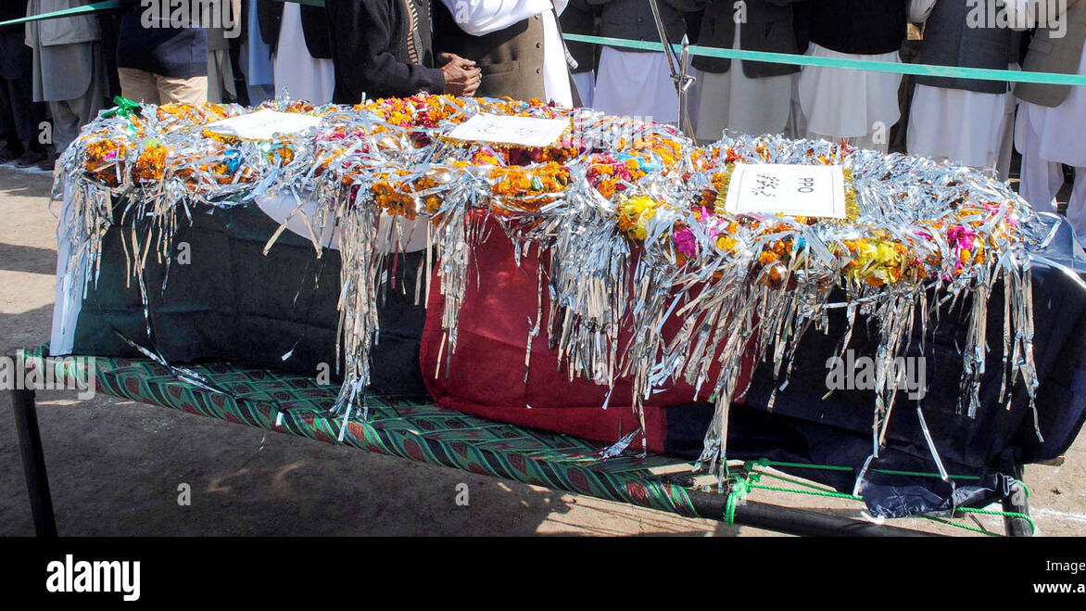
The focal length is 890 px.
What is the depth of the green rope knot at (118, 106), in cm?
277.5
